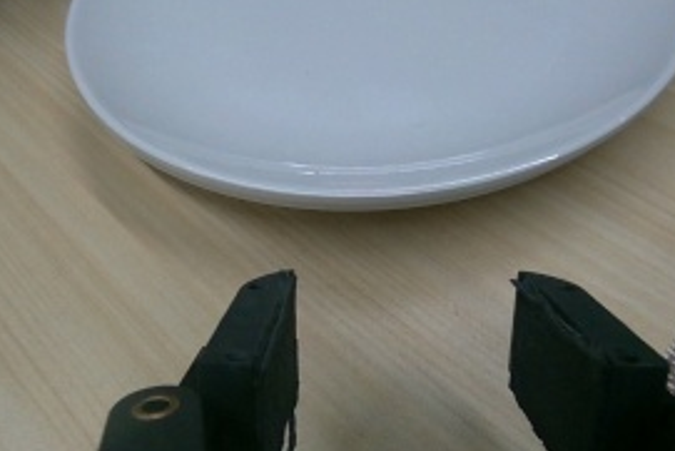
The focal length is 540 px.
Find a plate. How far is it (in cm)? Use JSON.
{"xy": [317, 93], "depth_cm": 18.1}
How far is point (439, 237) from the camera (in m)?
0.150
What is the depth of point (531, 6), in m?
0.196
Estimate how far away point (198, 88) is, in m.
0.182
